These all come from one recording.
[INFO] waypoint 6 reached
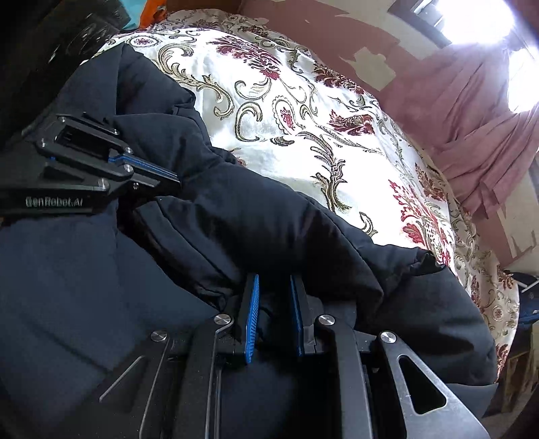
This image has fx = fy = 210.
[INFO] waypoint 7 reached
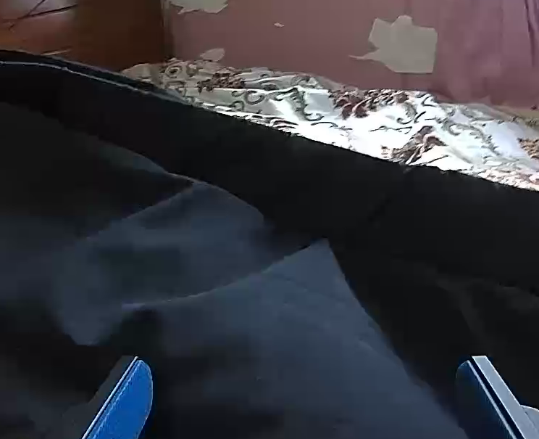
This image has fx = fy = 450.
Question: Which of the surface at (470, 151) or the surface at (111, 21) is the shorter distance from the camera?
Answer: The surface at (470, 151).

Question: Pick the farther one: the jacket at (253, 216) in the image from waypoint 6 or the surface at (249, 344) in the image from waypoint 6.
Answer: The jacket at (253, 216) in the image from waypoint 6.

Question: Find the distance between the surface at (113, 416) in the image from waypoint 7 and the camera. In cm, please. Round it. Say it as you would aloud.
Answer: Nine centimetres.

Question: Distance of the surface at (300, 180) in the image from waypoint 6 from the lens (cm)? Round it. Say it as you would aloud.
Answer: Seventeen centimetres.

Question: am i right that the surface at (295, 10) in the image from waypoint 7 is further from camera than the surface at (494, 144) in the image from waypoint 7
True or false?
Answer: True.

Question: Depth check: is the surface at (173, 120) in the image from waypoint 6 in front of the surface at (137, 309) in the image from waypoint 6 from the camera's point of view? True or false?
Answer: False.

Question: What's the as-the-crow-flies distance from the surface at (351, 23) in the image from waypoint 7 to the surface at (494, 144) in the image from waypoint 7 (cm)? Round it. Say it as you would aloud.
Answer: Sixty-nine centimetres.

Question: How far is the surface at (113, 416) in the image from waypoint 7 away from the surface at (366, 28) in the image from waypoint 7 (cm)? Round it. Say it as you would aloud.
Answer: One hundred thirty-two centimetres.

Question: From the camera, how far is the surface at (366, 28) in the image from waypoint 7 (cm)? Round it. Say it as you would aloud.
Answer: One hundred twenty-two centimetres.

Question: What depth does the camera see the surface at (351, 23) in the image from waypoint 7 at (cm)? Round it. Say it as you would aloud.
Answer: One hundred twenty-four centimetres.

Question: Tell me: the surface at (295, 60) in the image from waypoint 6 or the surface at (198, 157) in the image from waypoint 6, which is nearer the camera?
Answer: The surface at (198, 157) in the image from waypoint 6.

